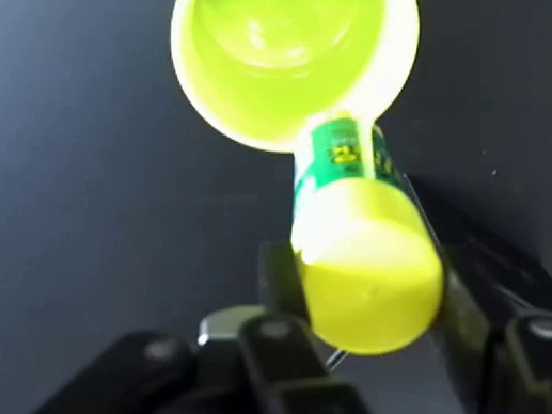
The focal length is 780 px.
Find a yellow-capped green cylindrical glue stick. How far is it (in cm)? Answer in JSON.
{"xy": [368, 260], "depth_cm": 15.6}
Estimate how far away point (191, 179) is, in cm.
40.5
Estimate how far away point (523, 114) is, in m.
0.39
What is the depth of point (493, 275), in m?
0.35
